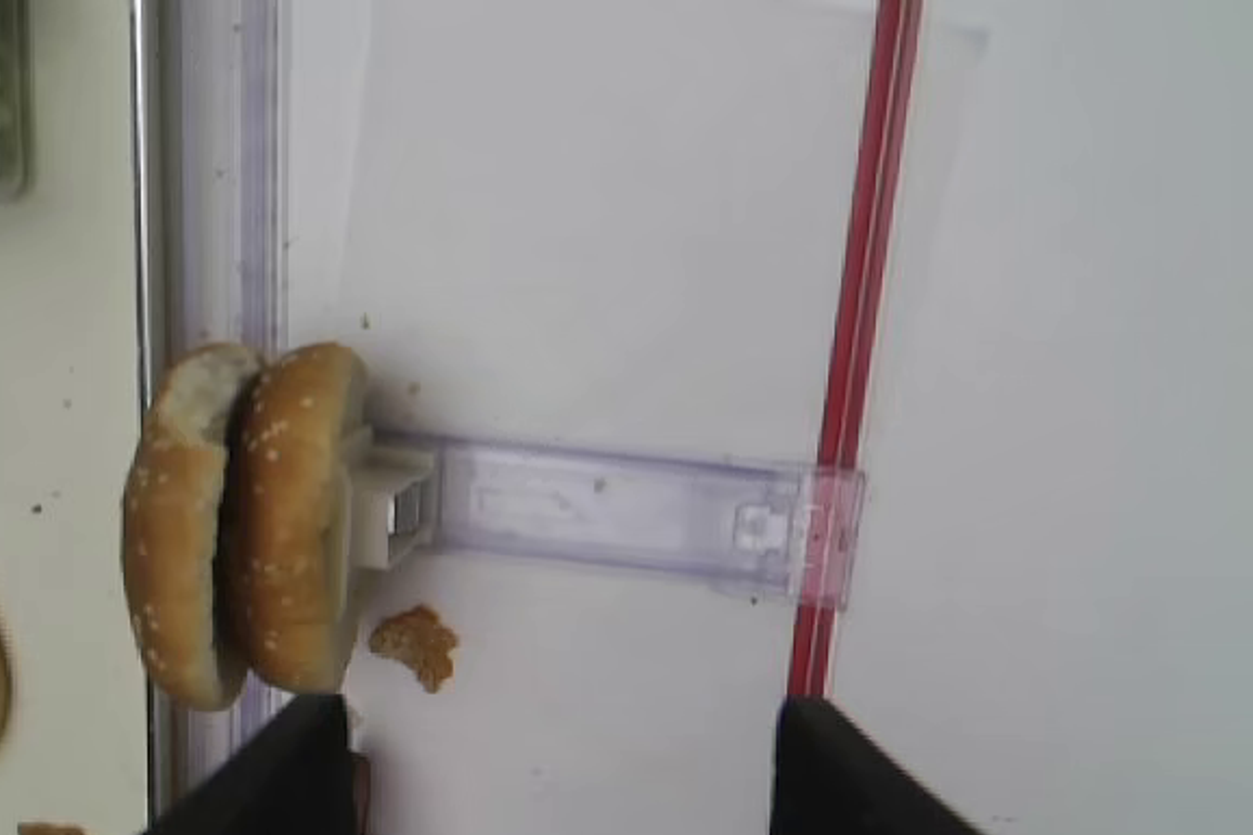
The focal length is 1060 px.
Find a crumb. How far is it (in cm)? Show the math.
Pixel: (412, 638)
Edge pixels: (385, 620), (452, 665)
Size in the image = sqrt((452 - 385)^2 + (665 - 620)^2) = 81 px
Physical size ≈ 2.4 cm
Depth = focal length * physical size / size in the image = 1060 * 2.4 / 81 = 31.4 cm
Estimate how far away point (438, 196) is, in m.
0.284
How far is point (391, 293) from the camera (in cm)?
29.2
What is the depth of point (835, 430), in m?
0.282
